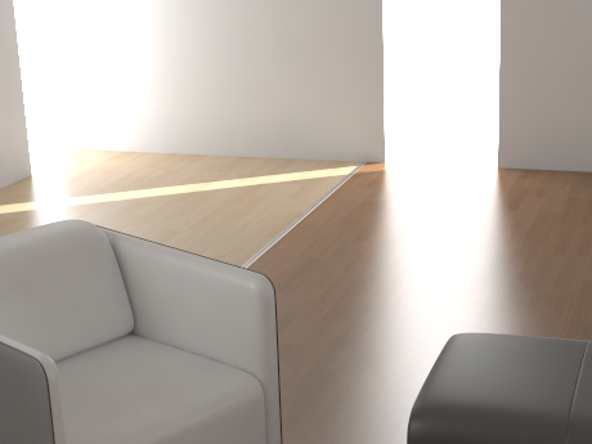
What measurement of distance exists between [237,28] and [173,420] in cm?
456

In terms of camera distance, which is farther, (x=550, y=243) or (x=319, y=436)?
(x=550, y=243)

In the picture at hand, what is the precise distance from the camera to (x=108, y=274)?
3485 millimetres

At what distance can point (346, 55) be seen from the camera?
7.00m

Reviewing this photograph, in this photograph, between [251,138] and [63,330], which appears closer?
[63,330]

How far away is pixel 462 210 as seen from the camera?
19.8ft

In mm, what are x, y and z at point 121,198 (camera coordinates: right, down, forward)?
(-996, -132, 6513)

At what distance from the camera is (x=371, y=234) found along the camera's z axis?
5682 mm

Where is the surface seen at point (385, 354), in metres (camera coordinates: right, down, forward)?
(0.33, 0.49, 4.24)

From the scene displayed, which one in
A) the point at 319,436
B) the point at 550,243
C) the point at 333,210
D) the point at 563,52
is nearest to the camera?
the point at 319,436

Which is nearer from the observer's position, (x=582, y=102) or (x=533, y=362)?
(x=533, y=362)

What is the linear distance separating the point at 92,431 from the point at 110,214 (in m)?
3.42

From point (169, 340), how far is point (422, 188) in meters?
3.28

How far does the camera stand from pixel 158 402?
3029mm

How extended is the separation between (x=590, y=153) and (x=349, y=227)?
174 centimetres

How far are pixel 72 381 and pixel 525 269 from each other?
99.6 inches

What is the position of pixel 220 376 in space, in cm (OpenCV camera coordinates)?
(-21, 43, 318)

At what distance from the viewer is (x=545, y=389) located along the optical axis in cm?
311

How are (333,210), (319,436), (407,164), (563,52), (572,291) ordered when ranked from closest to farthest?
(319,436) → (572,291) → (333,210) → (563,52) → (407,164)

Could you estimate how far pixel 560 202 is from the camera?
611 centimetres

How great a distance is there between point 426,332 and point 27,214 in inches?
108

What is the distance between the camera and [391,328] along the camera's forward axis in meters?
4.48

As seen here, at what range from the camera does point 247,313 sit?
3165 mm
